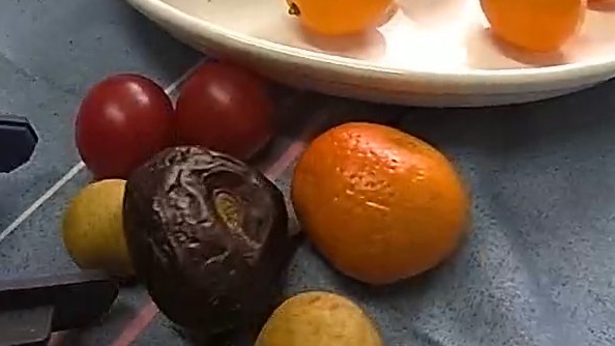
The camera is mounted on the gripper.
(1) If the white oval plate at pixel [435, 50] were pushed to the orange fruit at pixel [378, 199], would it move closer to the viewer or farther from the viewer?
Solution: closer
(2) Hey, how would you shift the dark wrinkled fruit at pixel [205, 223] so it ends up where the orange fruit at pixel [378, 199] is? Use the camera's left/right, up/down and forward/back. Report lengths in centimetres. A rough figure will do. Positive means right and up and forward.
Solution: 4, 1, 1
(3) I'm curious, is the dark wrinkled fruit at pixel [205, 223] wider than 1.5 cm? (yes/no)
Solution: Yes
